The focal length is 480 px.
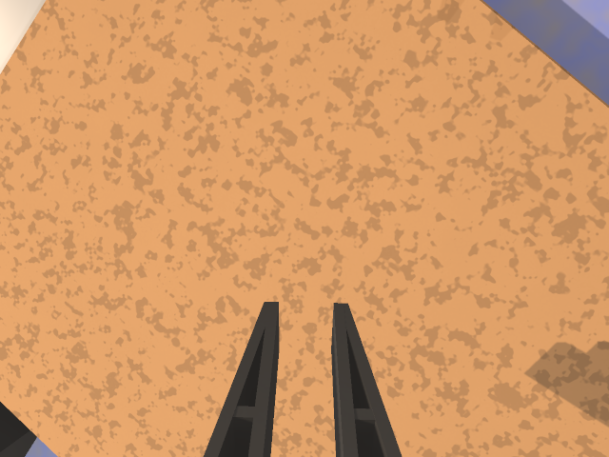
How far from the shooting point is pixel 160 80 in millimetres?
159

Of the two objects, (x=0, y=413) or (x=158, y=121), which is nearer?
(x=158, y=121)

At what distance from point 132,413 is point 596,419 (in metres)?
0.16

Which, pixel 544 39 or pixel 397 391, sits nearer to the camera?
pixel 397 391

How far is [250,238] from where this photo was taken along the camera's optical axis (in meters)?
0.16

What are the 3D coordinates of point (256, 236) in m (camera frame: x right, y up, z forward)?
(-0.016, -0.003, 0.160)

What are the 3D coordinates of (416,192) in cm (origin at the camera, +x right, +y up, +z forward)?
(3.5, 1.1, 14.9)

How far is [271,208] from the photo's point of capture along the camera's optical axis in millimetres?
158

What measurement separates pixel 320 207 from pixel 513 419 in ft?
0.30

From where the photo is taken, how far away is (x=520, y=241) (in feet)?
0.48

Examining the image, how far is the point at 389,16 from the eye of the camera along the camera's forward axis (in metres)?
0.14

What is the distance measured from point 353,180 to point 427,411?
3.11 inches

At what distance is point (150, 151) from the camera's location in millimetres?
163

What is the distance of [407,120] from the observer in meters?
0.15

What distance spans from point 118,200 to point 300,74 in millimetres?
76

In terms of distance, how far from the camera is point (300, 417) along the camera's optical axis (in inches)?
6.53

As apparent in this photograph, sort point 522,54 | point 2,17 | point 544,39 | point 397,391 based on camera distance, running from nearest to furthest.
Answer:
point 522,54, point 397,391, point 544,39, point 2,17
